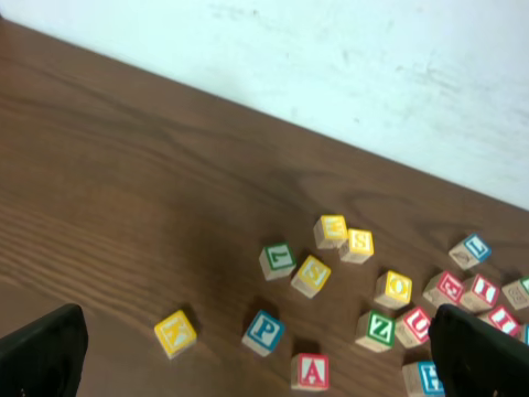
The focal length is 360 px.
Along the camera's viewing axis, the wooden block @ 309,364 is 13.6 inches out.
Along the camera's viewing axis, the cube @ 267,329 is 14.0 inches out.
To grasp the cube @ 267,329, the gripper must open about 1.2 inches.
